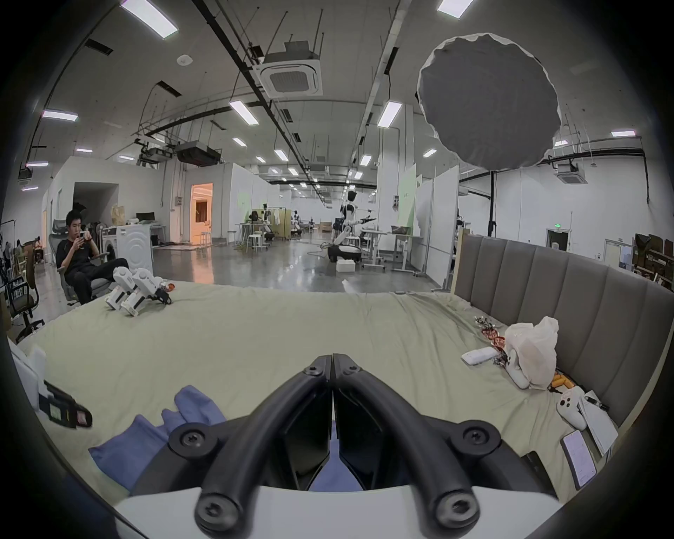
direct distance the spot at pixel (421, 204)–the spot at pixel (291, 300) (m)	3.55
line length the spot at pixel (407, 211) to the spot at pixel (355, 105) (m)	4.11
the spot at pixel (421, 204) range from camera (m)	3.54
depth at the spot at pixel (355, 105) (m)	4.72
